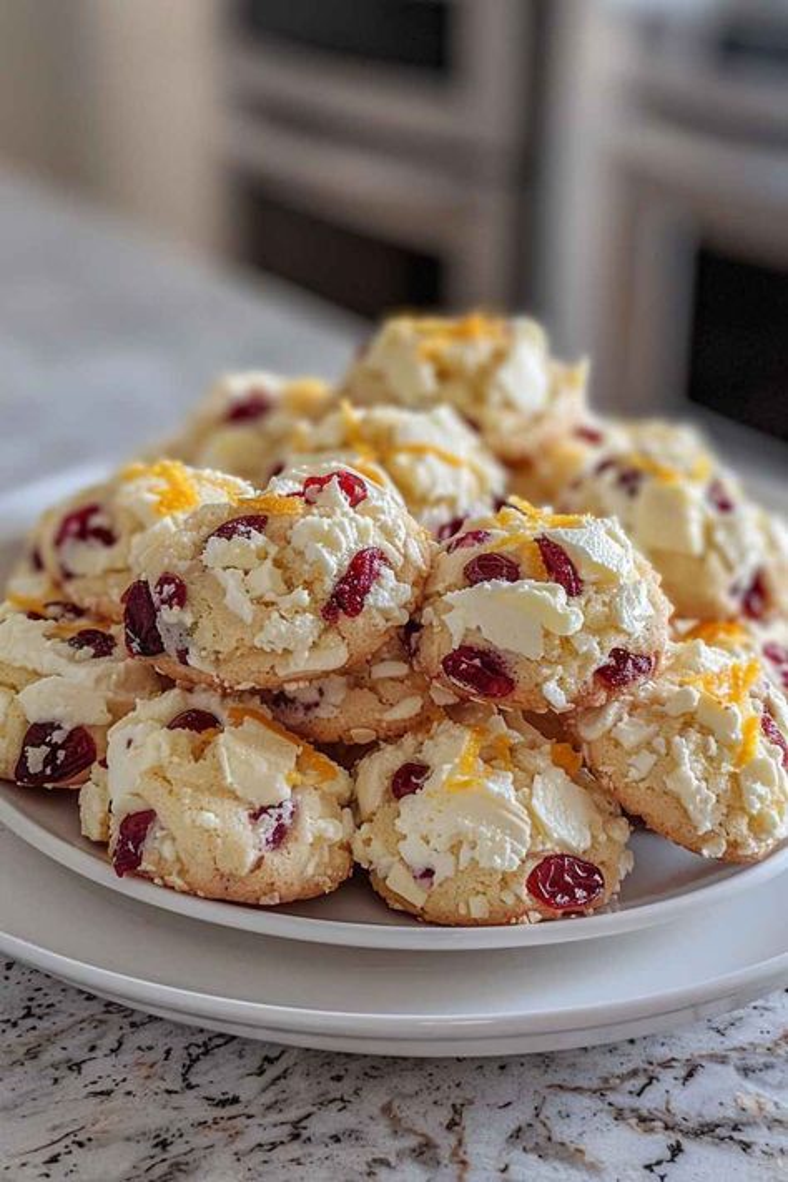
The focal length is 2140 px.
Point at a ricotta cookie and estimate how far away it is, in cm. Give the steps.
Pixel: (278, 581)
Opposite edges: (128, 630), (424, 534)
Size in the image = √((424 - 128)² + (630 - 534)²) = 311 px
True size ≈ 5.4 cm
Distance = focal length · true size / size in the image = 2140 · 5.4 / 311 = 37.2 cm
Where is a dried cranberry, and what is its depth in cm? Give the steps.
Pixel: (54, 755)
Opposite edges: (14, 770), (93, 742)
Size in the image = √((93 - 14)² + (770 - 742)²) = 84 px
True size ≈ 1.5 cm
Distance = focal length · true size / size in the image = 2140 · 1.5 / 84 = 38.2 cm
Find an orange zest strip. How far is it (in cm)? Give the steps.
Pixel: (281, 732)
Opposite edges: (230, 707), (334, 773)
Size in the image = √((334 - 230)² + (773 - 707)²) = 123 px
True size ≈ 2.2 cm
Distance = focal length · true size / size in the image = 2140 · 2.2 / 123 = 38.3 cm
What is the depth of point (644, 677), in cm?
37.3
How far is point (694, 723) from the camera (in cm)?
37.5
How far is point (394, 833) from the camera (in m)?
0.369
